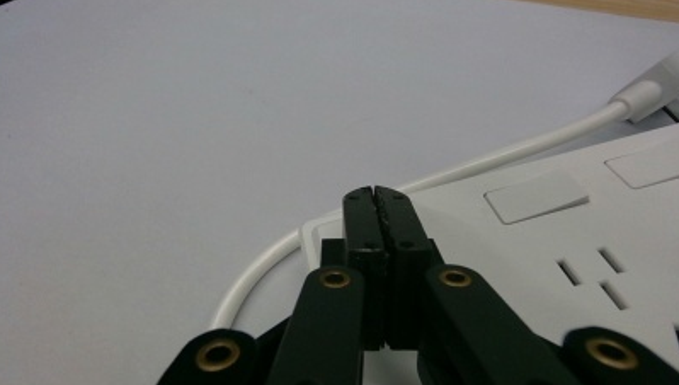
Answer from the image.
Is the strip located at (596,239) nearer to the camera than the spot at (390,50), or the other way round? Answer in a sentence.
That's the strip located at (596,239).

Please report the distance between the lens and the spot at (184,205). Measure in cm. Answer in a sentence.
It's about 16.9 cm away.

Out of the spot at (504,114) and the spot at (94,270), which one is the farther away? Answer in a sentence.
I think the spot at (504,114).

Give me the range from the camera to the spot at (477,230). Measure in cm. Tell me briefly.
Approximately 11.2 cm.

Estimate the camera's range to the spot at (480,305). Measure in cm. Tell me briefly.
Roughly 6.2 cm.

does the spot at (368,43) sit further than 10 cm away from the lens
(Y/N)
Y

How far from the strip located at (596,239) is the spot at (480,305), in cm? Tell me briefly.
Around 6.7 cm, point to point.

